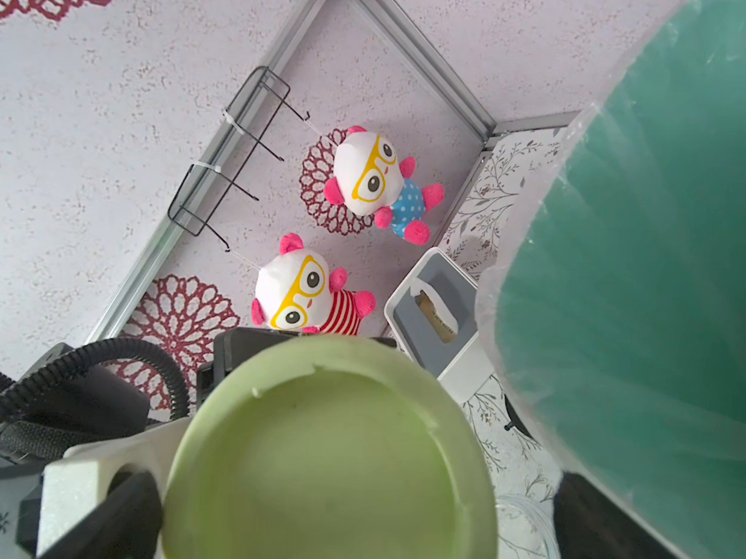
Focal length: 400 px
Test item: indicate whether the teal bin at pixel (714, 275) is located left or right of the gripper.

Going by the photo, right.

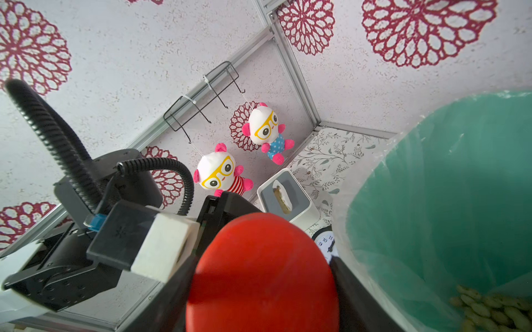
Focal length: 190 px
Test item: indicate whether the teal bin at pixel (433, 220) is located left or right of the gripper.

Going by the photo, right.

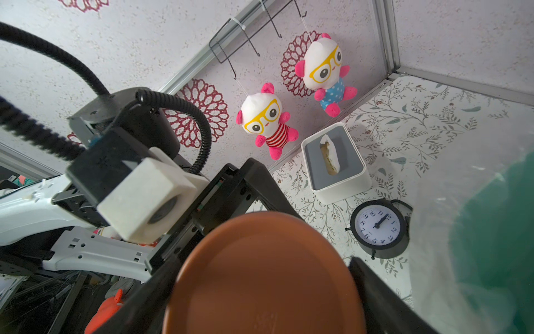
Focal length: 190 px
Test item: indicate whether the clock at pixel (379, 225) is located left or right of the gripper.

Going by the photo, right.

